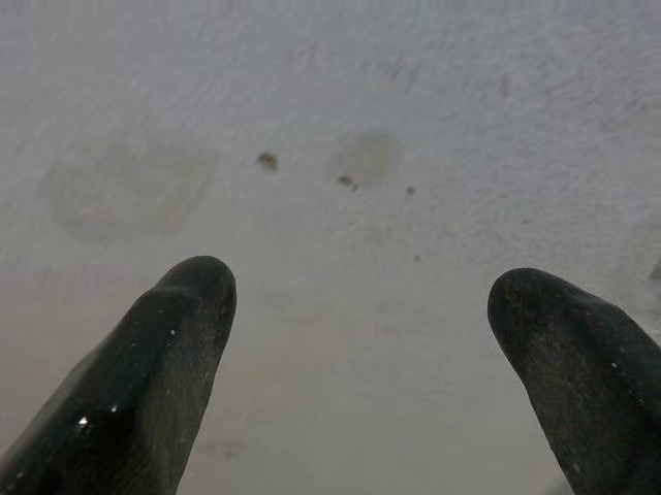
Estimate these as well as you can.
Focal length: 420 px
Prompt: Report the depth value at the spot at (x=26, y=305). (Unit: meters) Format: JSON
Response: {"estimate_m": 0.216}

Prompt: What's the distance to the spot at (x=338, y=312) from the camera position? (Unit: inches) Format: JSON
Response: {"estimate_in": 8.4}

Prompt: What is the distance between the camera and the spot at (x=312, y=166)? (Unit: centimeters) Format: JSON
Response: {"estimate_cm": 17.7}

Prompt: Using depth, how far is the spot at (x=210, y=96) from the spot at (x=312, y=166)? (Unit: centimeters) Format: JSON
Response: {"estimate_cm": 4.9}

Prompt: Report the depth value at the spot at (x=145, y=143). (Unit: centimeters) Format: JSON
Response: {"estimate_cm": 17.3}

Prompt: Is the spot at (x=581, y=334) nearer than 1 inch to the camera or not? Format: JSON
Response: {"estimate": false}

